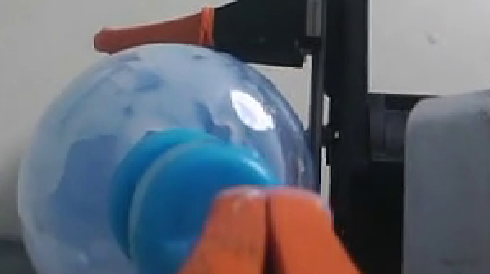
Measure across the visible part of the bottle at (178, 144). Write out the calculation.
Physical size ~ 8.6 cm
Endpoints: (30, 257), (266, 79)
Apparent size = sqrt((266 - 30)**2 + (257 - 79)**2) = 296 px
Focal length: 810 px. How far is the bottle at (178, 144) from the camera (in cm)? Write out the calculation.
Depth = focal length * physical size / apparent size = 810 * 8.6 / 296 = 23.5 cm
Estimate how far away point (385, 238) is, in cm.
25.6
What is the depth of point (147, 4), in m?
0.44
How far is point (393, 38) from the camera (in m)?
0.47
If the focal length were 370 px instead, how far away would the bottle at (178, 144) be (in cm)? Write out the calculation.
Depth = focal length * physical size / apparent size = 370 * 8.6 / 296 = 10.8 cm
